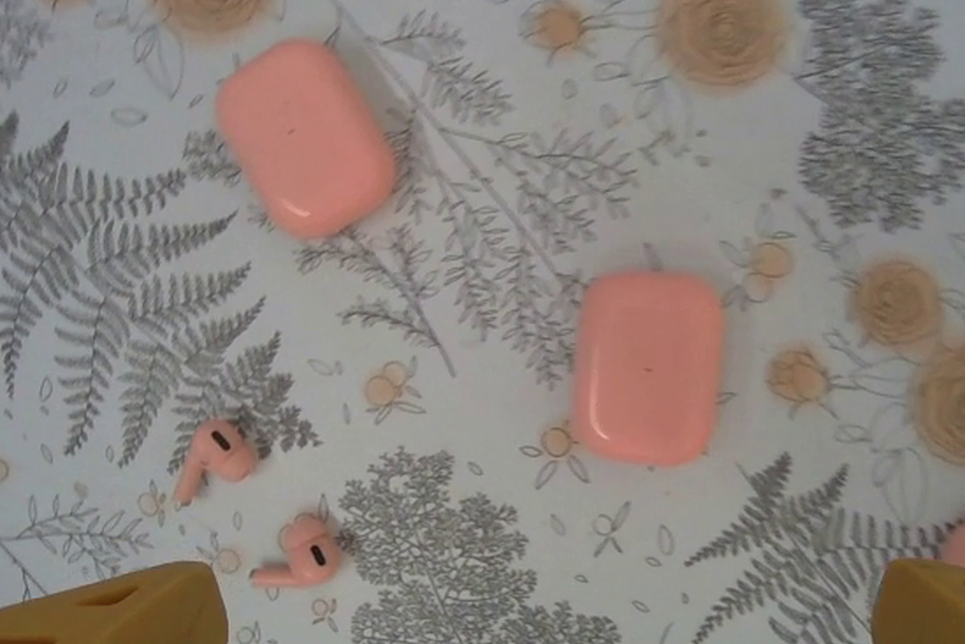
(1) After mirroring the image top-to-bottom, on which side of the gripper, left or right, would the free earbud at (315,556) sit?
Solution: Left
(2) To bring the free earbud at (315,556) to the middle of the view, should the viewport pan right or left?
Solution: Left
